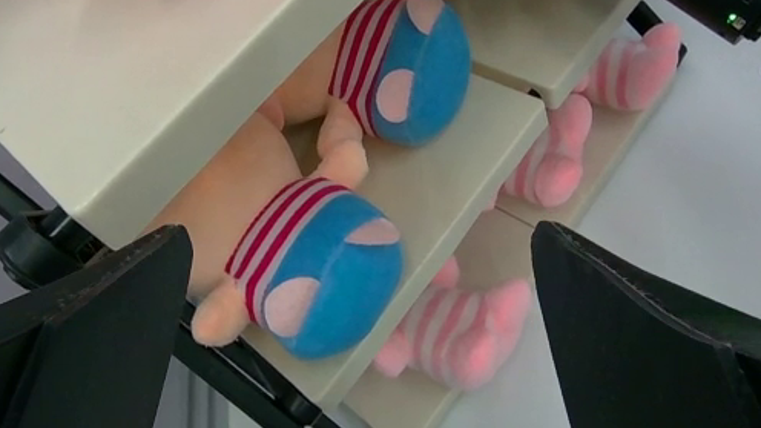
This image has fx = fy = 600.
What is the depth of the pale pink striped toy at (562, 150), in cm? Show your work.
Actual span ~ 9.7 cm
Endpoints: (531, 201), (589, 106)
Span in pixels = sqrt((589 - 531)**2 + (201 - 106)**2) = 111 px
Depth = focal length * actual span / span in pixels = 600 * 9.7 / 111 = 52.4 cm
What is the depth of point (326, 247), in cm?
28.7
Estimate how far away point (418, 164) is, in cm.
38.0
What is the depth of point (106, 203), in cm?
16.6
